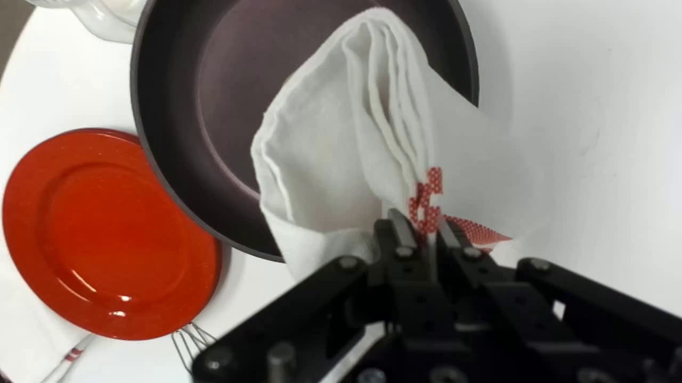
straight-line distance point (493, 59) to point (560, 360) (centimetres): 35.0
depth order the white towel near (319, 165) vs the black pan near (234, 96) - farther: black pan
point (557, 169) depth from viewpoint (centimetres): 39.4
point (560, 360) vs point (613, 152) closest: point (560, 360)
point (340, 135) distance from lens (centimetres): 17.6
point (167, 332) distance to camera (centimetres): 46.6
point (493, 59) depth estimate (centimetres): 37.1
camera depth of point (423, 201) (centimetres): 15.0
